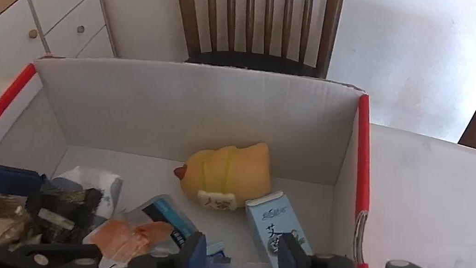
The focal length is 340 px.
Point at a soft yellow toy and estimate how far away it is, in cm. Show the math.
Position in the image: (228, 176)
Opposite edges: (181, 186), (270, 171)
Apparent span = sqrt((270 - 181)^2 + (186 - 171)^2) = 90 px
Actual span ≈ 6.7 cm
Depth = focal length * actual span / apparent span = 340 * 6.7 / 90 = 25.3 cm
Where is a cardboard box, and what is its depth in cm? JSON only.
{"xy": [128, 118], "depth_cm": 28.3}
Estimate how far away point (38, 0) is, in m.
0.671
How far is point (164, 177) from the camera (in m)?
0.308
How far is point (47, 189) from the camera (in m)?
0.209
